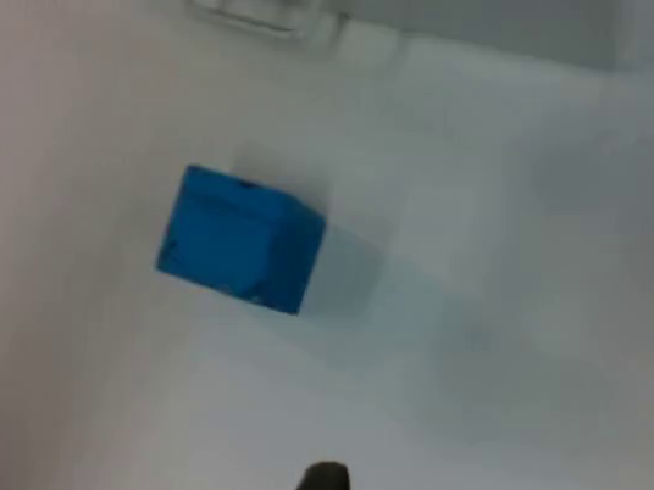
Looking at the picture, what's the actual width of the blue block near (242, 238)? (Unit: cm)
The span of the blue block near (242, 238) from edge to edge is 4.8 cm.
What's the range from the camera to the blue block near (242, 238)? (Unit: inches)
Relative to the camera, the blue block near (242, 238) sits at a depth of 12.3 in.
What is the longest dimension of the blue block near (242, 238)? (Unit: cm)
Measured end to end, the blue block near (242, 238) is approximately 6.7 cm.
